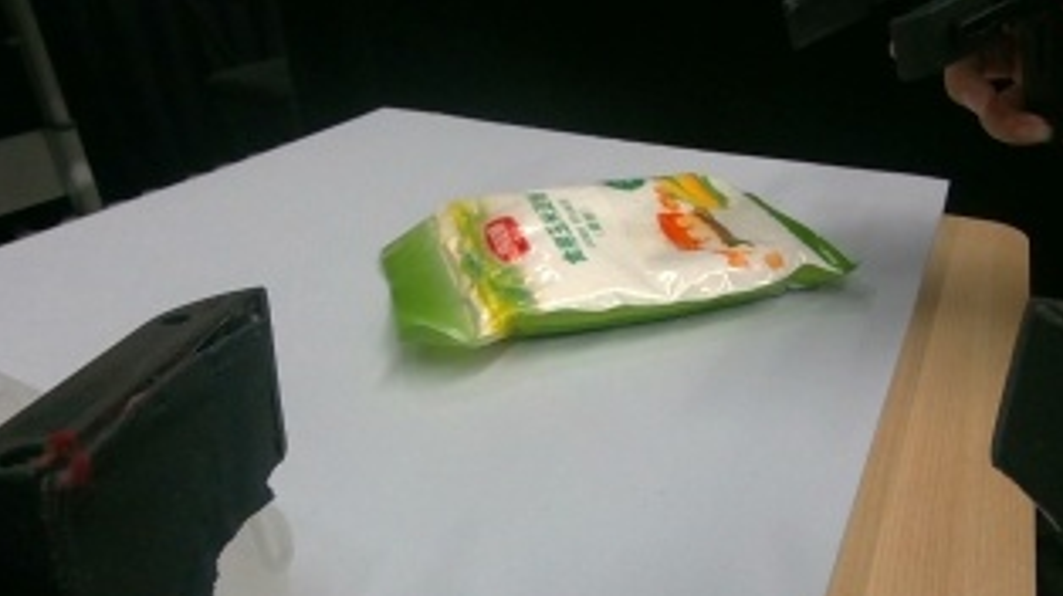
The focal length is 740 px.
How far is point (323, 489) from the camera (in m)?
0.26
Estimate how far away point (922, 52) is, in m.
0.27
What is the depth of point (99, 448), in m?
0.06
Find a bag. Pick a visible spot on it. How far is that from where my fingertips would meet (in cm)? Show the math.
Where the fingertips would meet: pixel (631, 344), depth ~ 11.4 cm
Bag: pixel (614, 252), depth ~ 36.6 cm
Ahead = object depth - fingertip depth = 36.6 - 11.4 = 25.2 cm
Right of the fingertips ~ 1.3 cm
Down from the fingertips ~ -2.9 cm
Total distance = sqrt(ahead**2 + right**2 + down**2) = sqrt(25.2**2 + 1.3**2 + (-2.9)**2) = 25.4 cm
